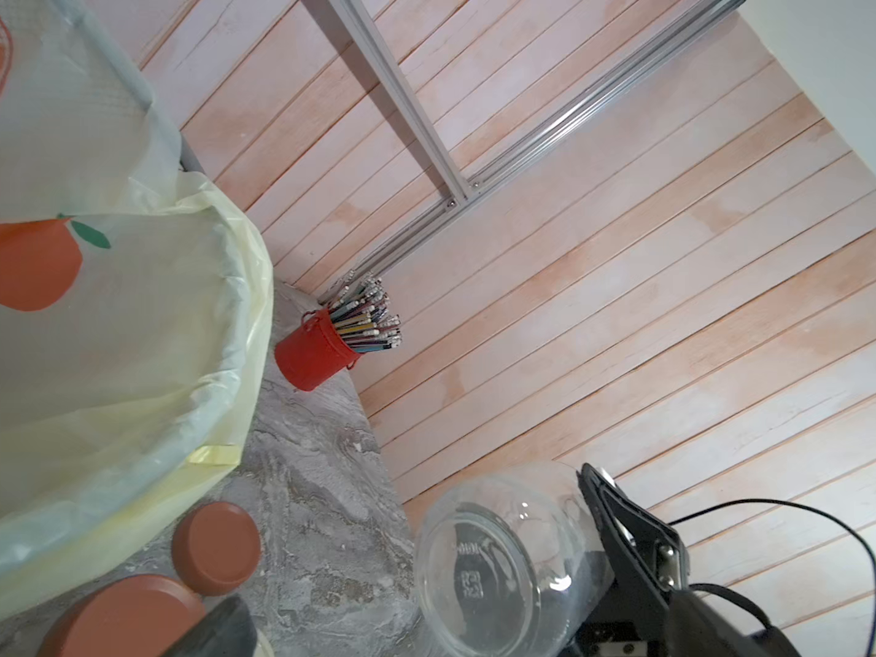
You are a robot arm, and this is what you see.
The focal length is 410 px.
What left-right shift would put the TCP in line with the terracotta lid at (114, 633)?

Left by 189 mm

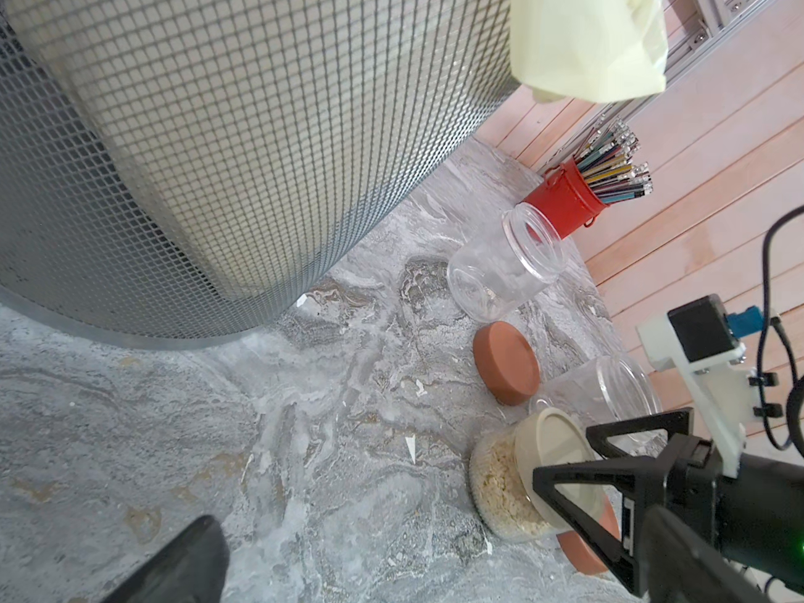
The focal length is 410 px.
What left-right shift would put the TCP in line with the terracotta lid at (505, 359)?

Right by 69 mm

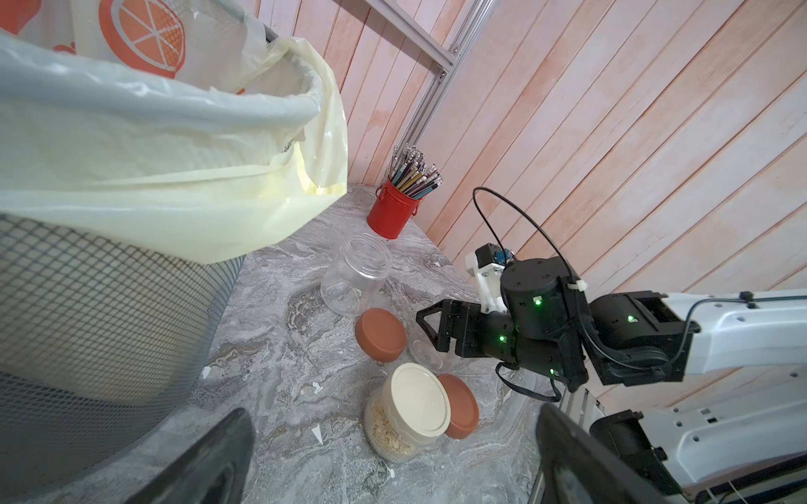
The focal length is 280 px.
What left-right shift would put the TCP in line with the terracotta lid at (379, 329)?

Left by 25 mm

